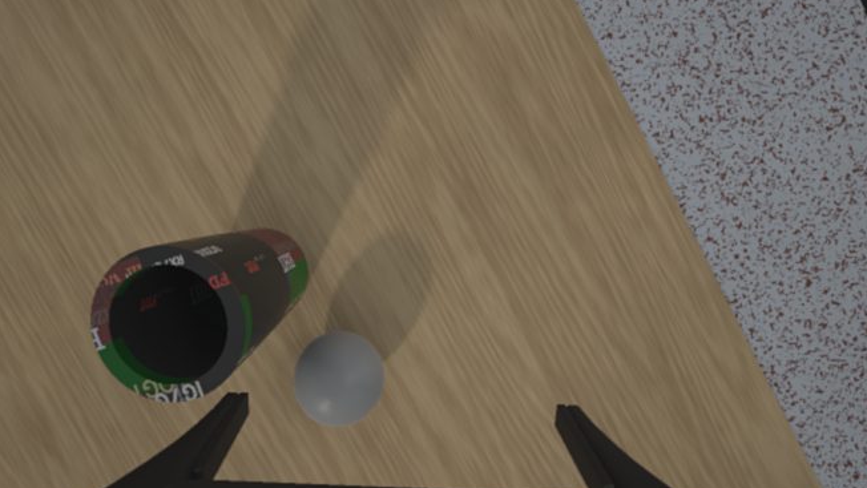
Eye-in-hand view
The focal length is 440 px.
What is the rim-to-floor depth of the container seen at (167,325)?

2.7 inches.

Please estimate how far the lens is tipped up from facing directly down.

7°.

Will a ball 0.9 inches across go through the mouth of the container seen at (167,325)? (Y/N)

Y.

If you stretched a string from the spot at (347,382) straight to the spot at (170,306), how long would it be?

2.6 inches.

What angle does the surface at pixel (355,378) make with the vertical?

53°.

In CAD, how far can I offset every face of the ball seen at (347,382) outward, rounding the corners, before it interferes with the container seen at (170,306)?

0.6 inches.

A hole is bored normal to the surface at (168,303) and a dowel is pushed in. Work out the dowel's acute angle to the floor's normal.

89°.

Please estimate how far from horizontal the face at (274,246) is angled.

88°.

